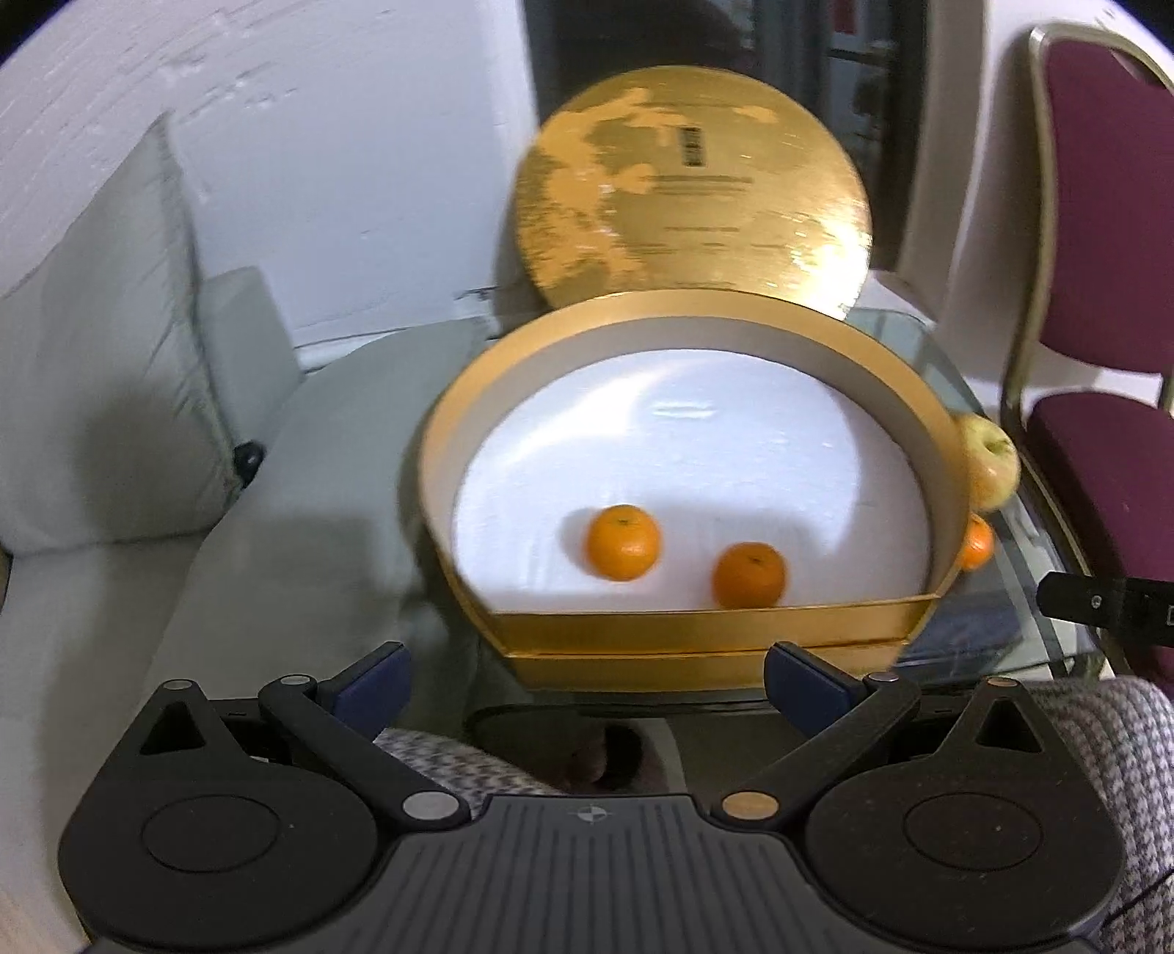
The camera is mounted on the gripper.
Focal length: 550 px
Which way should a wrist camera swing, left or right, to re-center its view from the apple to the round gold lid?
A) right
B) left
B)
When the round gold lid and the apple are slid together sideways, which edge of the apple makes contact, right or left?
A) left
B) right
A)
